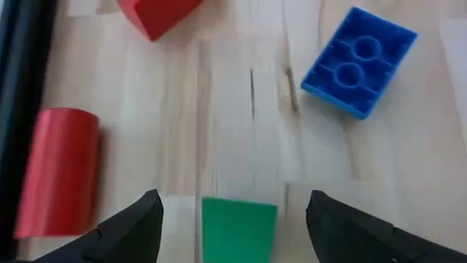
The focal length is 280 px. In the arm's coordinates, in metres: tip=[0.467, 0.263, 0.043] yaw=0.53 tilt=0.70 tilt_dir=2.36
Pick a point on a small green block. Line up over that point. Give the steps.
Small green block: pixel (239, 233)
Where the gripper would land: (234, 207)
Error right in the image: about 0.001 m
Error up in the image: about -0.010 m
Image right, in the arm's axes = (cos(yaw), sin(yaw)) = (cos(0.53), sin(0.53)) = (0.863, 0.506)
Image up, in the arm's axes = (-sin(yaw), cos(yaw)) = (-0.506, 0.863)
Move = error right * image right + error up * image up = 0.001 * (0.863, 0.506) + (-0.010) * (-0.506, 0.863) = (0.006, -0.008) m
Target = tip + move = (0.467, 0.263) + (0.006, -0.008) = (0.473, 0.255) m
Length of the move = sqrt(0.006^2 + (-0.008)^2) = 0.010 m
Lined up to begin with (within 0.02 m)? 0.010 < 0.02, so yes
